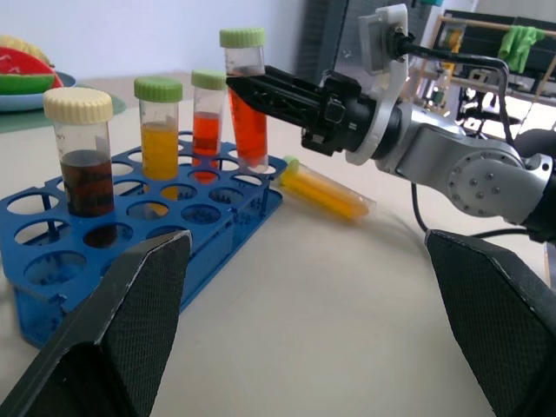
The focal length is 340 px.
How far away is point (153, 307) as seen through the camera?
7.5cm

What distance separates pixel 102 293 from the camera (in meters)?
0.065

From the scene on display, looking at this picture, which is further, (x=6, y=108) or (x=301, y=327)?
(x=6, y=108)

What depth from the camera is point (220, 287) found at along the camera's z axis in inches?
9.81

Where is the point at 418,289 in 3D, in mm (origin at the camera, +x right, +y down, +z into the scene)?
(112, 65, 276)

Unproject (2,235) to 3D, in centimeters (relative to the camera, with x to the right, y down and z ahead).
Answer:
(-15.8, 1.5, 19.3)

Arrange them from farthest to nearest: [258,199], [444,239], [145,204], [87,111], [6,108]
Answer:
[6,108], [258,199], [145,204], [87,111], [444,239]

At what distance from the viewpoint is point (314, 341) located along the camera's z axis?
0.219 metres

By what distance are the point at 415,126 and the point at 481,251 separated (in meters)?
0.222

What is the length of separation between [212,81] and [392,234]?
0.744ft

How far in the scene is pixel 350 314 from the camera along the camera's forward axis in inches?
9.59

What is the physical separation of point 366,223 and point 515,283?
0.297 meters

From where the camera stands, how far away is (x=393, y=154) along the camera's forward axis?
0.940ft

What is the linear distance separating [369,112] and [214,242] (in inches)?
6.09

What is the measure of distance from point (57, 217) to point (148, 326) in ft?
0.606

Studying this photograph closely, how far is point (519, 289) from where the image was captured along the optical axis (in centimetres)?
6.5

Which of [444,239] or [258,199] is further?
[258,199]

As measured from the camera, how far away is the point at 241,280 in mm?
260

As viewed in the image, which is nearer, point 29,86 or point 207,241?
point 207,241

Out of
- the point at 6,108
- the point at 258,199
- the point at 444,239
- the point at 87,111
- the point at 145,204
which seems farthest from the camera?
the point at 6,108

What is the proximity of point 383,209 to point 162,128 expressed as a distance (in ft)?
0.829

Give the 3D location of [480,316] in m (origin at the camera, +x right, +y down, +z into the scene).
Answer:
(0.044, 0.024, 0.075)

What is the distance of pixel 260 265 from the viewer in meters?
0.277
